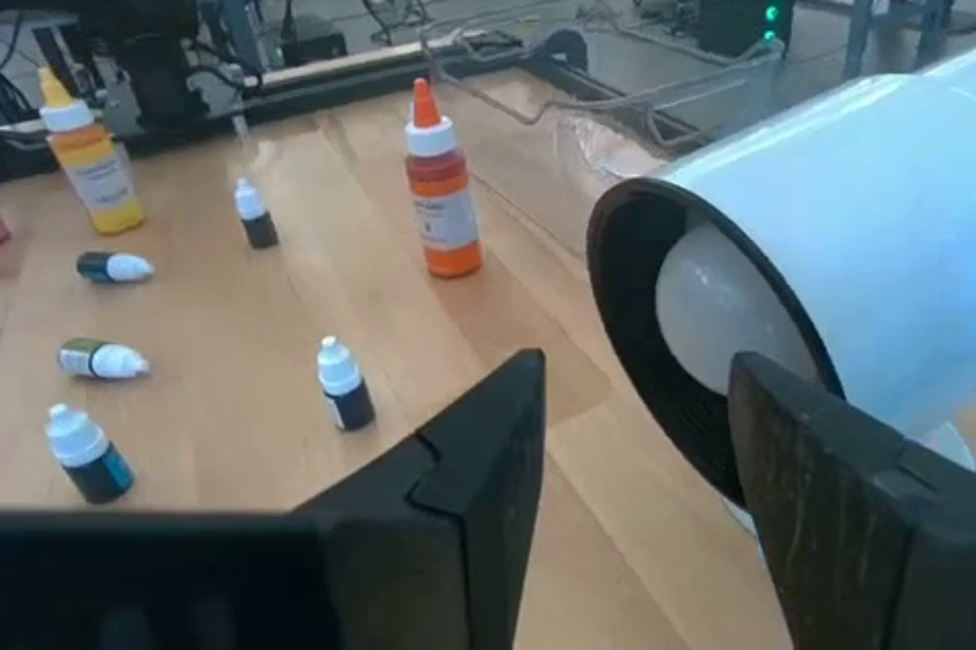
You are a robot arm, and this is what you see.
<question>If the small white-capped bottle at pixel column 343, row 384 rolls and bumps the white cylinder at pixel column 940, row 191, does the white cylinder at pixel column 940, row 191 get pushed right or left as the camera sees it?</question>
<answer>right</answer>
<question>Reading the image line by line, starting at the top like a page of text, which of the white cylinder at pixel column 940, row 191 or the blue-bodied vial at pixel column 89, row 456 comes later?</question>
<answer>the blue-bodied vial</answer>
<question>Suppose we store range-from-camera for the blue-bodied vial at pixel column 89, row 456 and the white cylinder at pixel column 940, row 191. Which gets the maximum of the two ranges, the white cylinder at pixel column 940, row 191 or the blue-bodied vial at pixel column 89, row 456?</question>
<answer>the blue-bodied vial</answer>
<question>For an arm entering from the left edge of the camera's view, which of the blue-bodied vial at pixel column 89, row 456 or the small white-capped bottle at pixel column 343, row 384 is first in line?</question>
<answer>the blue-bodied vial</answer>
<question>With only the camera's flash lighting them and equally reflective surfaces, which should I tell someone will look brighter, the small white-capped bottle at pixel column 343, row 384 or the white cylinder at pixel column 940, row 191?</question>
<answer>the white cylinder</answer>
<question>A person stands opposite the camera, facing it. Is 'reach left from the white cylinder at pixel column 940, row 191' the right advice for getting the blue-bodied vial at pixel column 89, row 456?</question>
<answer>no</answer>
